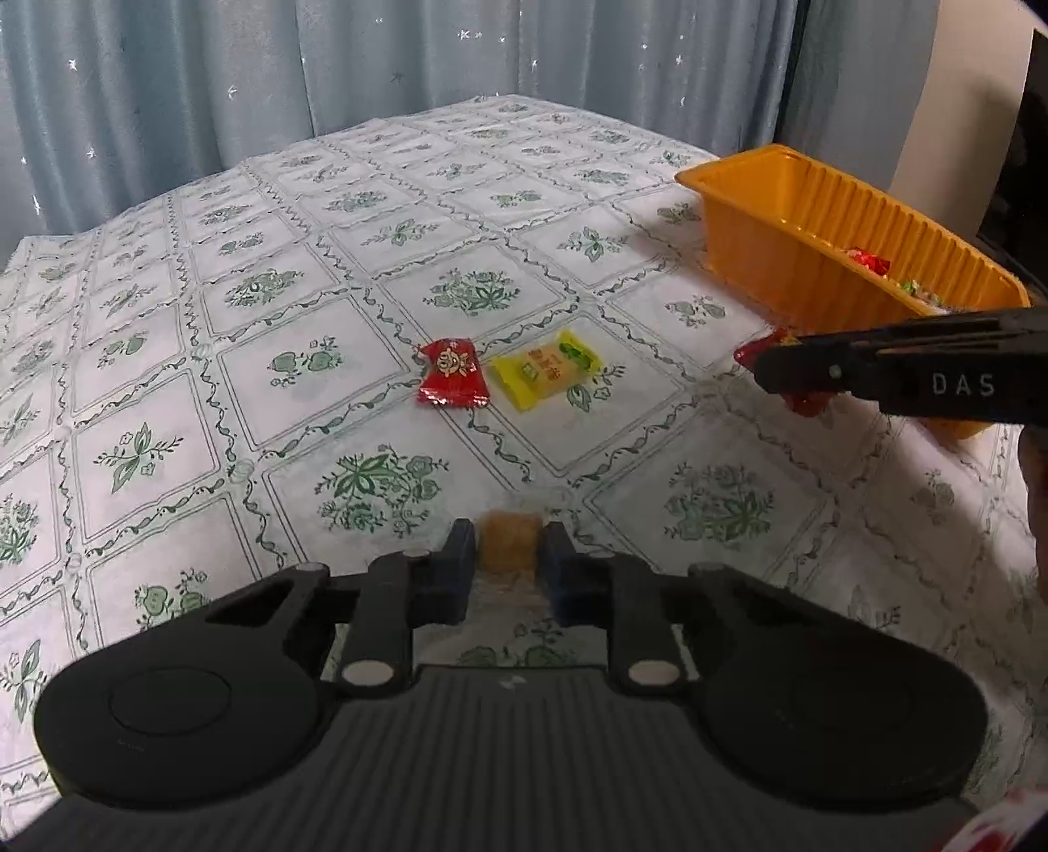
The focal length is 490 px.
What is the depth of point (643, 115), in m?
0.844
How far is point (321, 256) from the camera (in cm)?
30.3
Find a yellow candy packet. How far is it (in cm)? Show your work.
Position in the image: (543, 371)
Endpoints: (537, 347), (560, 391)
Span in the image = sqrt((560 - 537)^2 + (391 - 347)^2) = 50 px
Physical span ≈ 2.4 cm
Depth = focal length * physical span / span in the image = 490 * 2.4 / 50 = 23.5 cm
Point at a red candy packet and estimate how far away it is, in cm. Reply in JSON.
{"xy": [452, 383], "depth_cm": 21.7}
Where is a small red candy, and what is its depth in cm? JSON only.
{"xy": [868, 255], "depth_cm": 28.2}
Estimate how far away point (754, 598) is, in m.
0.079
